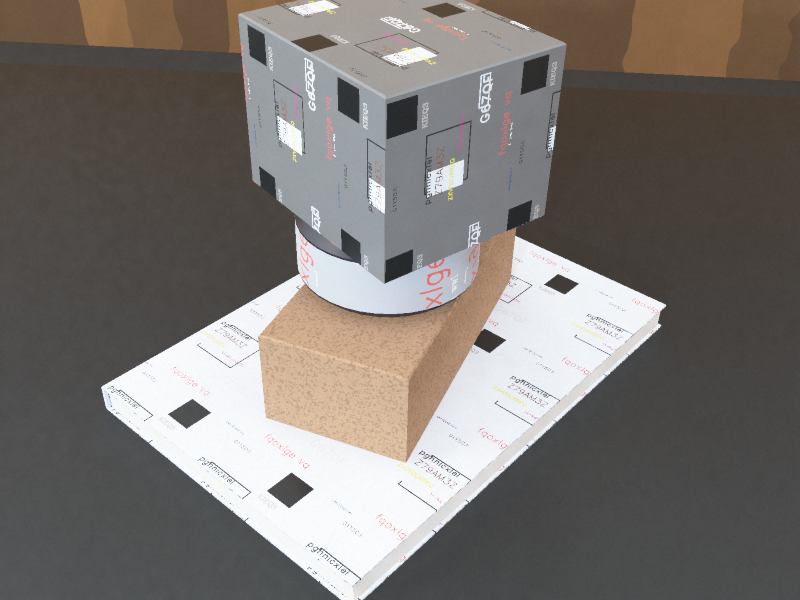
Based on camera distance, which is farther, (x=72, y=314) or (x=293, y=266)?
(x=293, y=266)

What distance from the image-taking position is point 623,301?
1.643ft

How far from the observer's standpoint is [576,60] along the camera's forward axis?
8.345 ft

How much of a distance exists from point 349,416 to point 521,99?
15.2 centimetres

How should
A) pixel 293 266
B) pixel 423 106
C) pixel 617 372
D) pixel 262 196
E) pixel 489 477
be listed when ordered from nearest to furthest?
1. pixel 423 106
2. pixel 489 477
3. pixel 617 372
4. pixel 293 266
5. pixel 262 196

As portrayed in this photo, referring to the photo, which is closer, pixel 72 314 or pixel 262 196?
pixel 72 314

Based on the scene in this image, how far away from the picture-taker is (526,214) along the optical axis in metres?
0.399

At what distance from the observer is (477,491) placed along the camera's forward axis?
408 millimetres

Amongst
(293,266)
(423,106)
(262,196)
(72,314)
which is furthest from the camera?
(262,196)

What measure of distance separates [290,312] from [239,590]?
4.67 inches

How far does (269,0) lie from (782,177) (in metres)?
2.105

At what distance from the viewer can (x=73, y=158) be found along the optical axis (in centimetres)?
65.2

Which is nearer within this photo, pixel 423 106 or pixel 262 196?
pixel 423 106

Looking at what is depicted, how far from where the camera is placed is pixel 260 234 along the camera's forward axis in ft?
1.891

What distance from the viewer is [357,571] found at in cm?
35.6

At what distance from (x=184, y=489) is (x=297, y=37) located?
20.1 centimetres

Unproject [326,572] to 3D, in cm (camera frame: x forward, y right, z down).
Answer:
(36.6, -2.9, 10.9)

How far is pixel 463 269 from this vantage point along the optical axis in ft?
1.325

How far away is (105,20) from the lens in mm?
2591

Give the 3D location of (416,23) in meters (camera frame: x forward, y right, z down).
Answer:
(0.374, 0.007, -0.113)

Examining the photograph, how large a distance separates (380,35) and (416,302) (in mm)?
112

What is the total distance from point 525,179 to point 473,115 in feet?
0.164

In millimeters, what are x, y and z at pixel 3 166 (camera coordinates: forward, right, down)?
(641, -277, -93)
